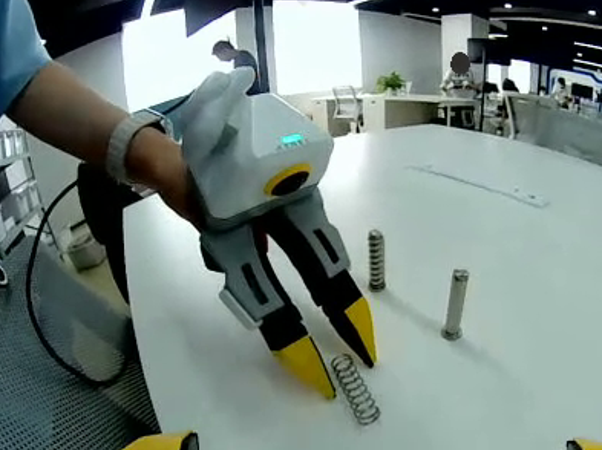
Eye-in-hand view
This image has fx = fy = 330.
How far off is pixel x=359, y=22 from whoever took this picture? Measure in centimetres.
about 442.2 cm

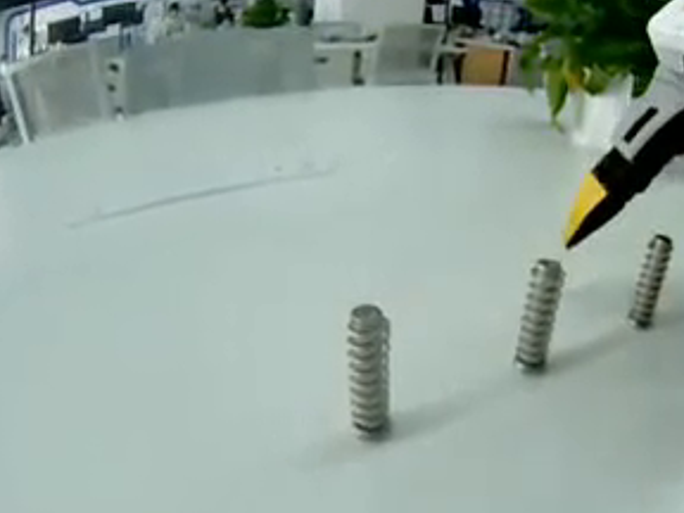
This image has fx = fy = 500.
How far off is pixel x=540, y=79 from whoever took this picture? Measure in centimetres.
about 73.3 cm

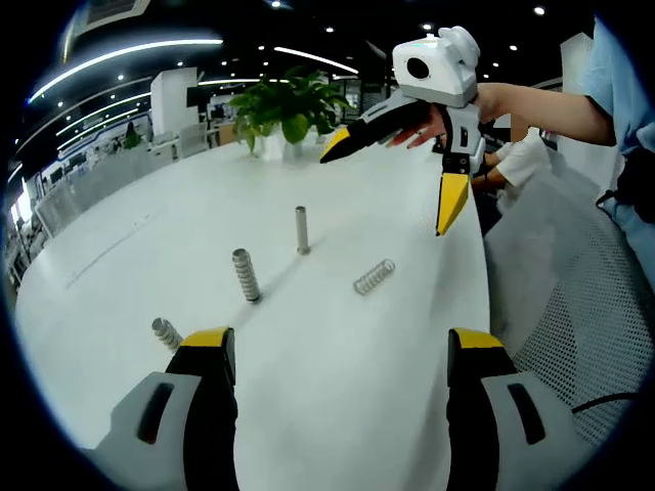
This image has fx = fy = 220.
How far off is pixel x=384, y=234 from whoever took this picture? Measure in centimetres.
about 29.8 cm

